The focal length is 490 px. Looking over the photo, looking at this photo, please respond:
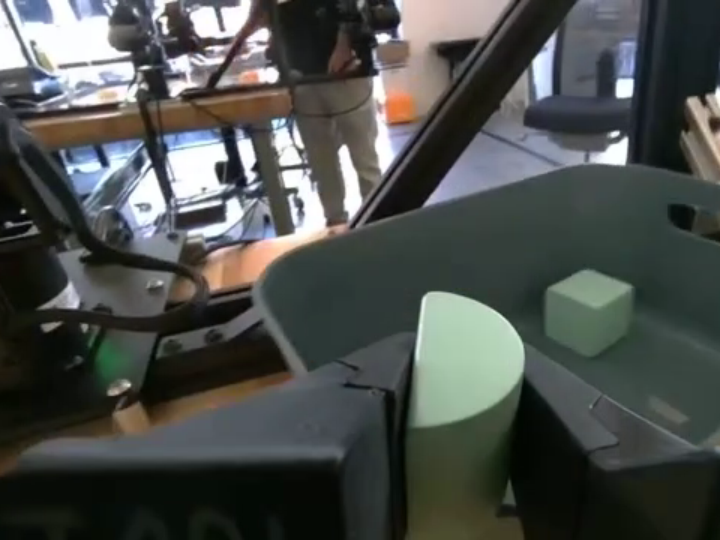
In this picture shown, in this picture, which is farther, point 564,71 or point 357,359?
point 564,71

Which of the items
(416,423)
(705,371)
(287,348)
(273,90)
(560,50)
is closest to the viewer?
(416,423)

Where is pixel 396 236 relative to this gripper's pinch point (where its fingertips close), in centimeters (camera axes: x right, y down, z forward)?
(-0.4, -3.6, 11.4)

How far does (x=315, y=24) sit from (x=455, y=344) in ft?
4.964

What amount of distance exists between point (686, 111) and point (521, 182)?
0.101 metres

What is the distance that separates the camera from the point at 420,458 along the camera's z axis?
7.2 centimetres

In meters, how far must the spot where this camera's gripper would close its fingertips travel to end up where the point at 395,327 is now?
0.118

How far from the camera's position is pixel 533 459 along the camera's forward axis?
3.07 inches

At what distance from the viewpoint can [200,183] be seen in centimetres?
260.8

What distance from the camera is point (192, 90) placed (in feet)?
4.684

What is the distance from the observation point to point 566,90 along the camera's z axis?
2.427 m

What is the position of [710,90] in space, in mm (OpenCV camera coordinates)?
(188, -96, 242)

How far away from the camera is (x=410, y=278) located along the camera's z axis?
0.744ft

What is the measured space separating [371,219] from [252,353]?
95 mm

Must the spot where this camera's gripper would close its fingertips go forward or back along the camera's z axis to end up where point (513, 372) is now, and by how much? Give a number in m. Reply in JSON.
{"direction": "back", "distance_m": 0.030}

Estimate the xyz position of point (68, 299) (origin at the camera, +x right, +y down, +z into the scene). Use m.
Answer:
(-0.141, 0.014, 0.250)

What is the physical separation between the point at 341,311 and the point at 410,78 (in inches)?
159.34

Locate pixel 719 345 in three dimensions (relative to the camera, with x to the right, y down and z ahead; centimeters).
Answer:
(17.1, 3.6, 21.3)

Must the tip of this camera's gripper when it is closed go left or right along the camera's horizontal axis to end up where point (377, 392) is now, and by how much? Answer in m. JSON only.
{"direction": "left", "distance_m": 0.019}

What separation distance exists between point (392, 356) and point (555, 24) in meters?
0.200

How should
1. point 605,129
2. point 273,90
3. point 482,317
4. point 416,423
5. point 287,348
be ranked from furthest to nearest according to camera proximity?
point 605,129, point 273,90, point 287,348, point 482,317, point 416,423

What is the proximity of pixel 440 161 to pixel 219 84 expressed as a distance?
4.650ft

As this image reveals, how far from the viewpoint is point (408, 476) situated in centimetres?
7.4

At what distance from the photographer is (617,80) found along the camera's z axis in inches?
91.45

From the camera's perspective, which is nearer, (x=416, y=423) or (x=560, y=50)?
(x=416, y=423)

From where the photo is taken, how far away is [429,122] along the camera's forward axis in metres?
0.236

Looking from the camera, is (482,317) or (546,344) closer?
(482,317)
